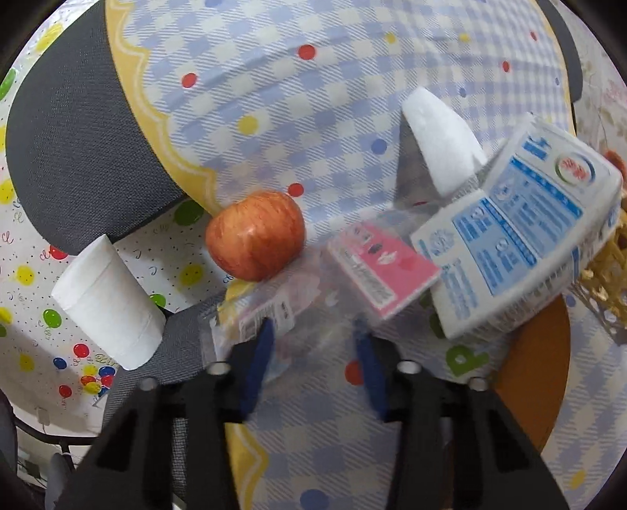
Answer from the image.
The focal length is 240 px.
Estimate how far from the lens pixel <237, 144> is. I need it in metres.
Seen from the camera, pixel <237, 144> lies at a depth of 0.159 metres.
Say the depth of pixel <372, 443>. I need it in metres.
Pixel <372, 443> has a depth from the camera of 0.093 metres.
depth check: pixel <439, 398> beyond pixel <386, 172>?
no
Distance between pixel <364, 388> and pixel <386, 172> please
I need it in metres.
The estimated distance from pixel <386, 172> to pixel <364, 388> is 0.179 metres.
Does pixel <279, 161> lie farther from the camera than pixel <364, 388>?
yes
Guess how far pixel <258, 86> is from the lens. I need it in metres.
The estimated depth of pixel <258, 86> from the camera is 0.132 metres.
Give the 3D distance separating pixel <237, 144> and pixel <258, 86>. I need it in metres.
The straight-line distance between pixel <237, 144> and pixel <258, 86> is 0.047 metres.
